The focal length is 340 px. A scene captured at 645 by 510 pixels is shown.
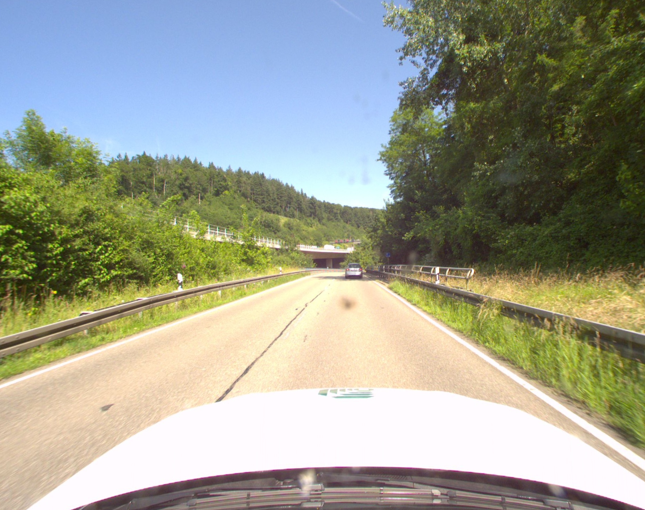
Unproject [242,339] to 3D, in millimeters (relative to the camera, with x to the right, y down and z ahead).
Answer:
(-1607, 1704, 7039)

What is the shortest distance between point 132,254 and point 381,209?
67.9 metres

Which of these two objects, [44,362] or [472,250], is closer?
[44,362]

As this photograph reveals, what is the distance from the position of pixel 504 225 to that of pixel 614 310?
11.6 metres

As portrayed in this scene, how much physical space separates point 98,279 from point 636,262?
16873 millimetres

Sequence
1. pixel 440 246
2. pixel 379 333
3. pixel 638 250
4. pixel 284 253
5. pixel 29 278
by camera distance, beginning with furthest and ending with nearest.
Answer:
pixel 284 253 → pixel 440 246 → pixel 638 250 → pixel 29 278 → pixel 379 333

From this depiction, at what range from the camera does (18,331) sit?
21.5 feet

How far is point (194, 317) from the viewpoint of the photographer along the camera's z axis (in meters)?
10.3

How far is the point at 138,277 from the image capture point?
13.9 meters

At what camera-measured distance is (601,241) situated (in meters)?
11.8

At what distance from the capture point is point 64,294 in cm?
1015

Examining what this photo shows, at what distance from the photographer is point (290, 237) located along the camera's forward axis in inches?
2377

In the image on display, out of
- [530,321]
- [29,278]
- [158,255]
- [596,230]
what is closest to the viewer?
[530,321]

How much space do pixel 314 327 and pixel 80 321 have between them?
471cm

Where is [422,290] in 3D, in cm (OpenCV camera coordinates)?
(393, 136, 1311)

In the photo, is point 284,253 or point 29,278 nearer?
point 29,278

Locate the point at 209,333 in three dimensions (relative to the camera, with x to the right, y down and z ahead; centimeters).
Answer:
(-252, 174, 785)

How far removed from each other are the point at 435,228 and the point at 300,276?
1972 cm

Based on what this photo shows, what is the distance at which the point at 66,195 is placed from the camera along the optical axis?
11.2 metres

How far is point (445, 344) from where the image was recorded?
6.12 m

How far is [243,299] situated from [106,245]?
19.0 ft

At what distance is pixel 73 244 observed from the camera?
33.4 feet

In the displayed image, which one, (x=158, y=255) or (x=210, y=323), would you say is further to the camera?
(x=158, y=255)
